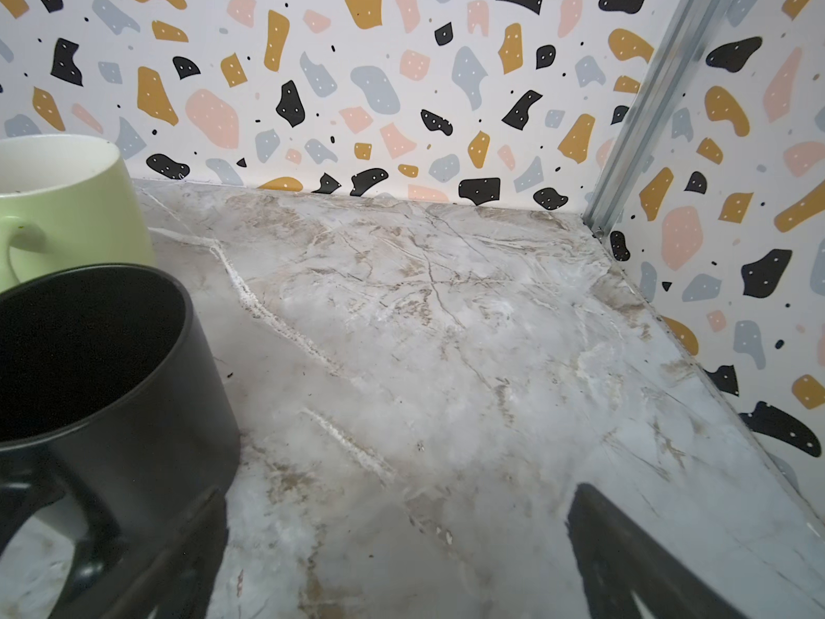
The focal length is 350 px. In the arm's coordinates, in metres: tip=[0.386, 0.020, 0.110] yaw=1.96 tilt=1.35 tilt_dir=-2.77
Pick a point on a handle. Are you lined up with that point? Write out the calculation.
Handle: pixel (15, 232)
Spot straight below the gripper: (375, 604)
Offset right in the picture ≈ -0.187 m
Offset up in the picture ≈ 0.116 m
Picture right, in the arm's axes = (cos(yaw), sin(yaw)) = (cos(1.96), sin(1.96)) = (-0.379, 0.925)
Picture up, in the arm's axes = (-sin(yaw), cos(yaw)) = (-0.925, -0.379)
Move = offset right × picture right + offset up × picture up = -0.187 × (-0.379, 0.925) + 0.116 × (-0.925, -0.379) = (-0.036, -0.217) m
New position = tip + move = (0.386, 0.020) + (-0.036, -0.217) = (0.350, -0.197) m
Distance to move = √((-0.036)² + (-0.217)²) = 0.220 m
Lined up (within 0.02 m)? 0.220 ≥ 0.02, so no
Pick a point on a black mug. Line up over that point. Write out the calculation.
Black mug: pixel (63, 393)
Spot straight below the gripper: (375, 604)
Offset right in the picture ≈ -0.153 m
Offset up in the picture ≈ 0.065 m
Picture right, in the arm's axes = (cos(yaw), sin(yaw)) = (cos(1.96), sin(1.96)) = (-0.379, 0.925)
Picture up, in the arm's axes = (-sin(yaw), cos(yaw)) = (-0.925, -0.379)
Move = offset right × picture right + offset up × picture up = -0.153 × (-0.379, 0.925) + 0.065 × (-0.925, -0.379) = (-0.002, -0.166) m
New position = tip + move = (0.386, 0.020) + (-0.002, -0.166) = (0.384, -0.146) m
Distance to move = √((-0.002)² + (-0.166)²) = 0.166 m
Lined up to begin with (within 0.02 m)? 0.166 ≥ 0.02, so no
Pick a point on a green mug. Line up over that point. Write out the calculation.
Green mug: pixel (39, 195)
Spot straight below the gripper: (375, 604)
Offset right in the picture ≈ -0.181 m
Offset up in the picture ≈ 0.131 m
Picture right, in the arm's axes = (cos(yaw), sin(yaw)) = (cos(1.96), sin(1.96)) = (-0.379, 0.925)
Picture up, in the arm's axes = (-sin(yaw), cos(yaw)) = (-0.925, -0.379)
Move = offset right × picture right + offset up × picture up = -0.181 × (-0.379, 0.925) + 0.131 × (-0.925, -0.379) = (-0.053, -0.217) m
New position = tip + move = (0.386, 0.020) + (-0.053, -0.217) = (0.333, -0.197) m
Distance to move = √((-0.053)² + (-0.217)²) = 0.223 m
Lined up to begin with (within 0.02 m)? 0.223 ≥ 0.02, so no
